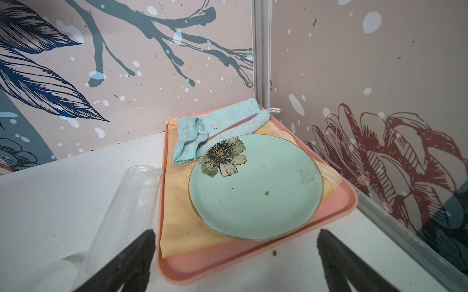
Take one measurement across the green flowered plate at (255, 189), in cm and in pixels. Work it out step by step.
Real span ≈ 18.6 cm
Opposite edges: (205, 222), (310, 157)
Span in pixels = √((310 − 205)² + (222 − 157)²) = 123 px
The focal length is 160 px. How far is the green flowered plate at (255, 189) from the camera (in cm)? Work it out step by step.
Depth = focal length × real span ÷ span in pixels = 160 × 18.6 ÷ 123 = 24.2 cm
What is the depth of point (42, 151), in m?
0.400
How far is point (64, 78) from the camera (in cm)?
35.9
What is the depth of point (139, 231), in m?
0.226
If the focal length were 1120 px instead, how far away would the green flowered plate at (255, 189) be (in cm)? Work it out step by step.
Depth = focal length × real span ÷ span in pixels = 1120 × 18.6 ÷ 123 = 169.4 cm
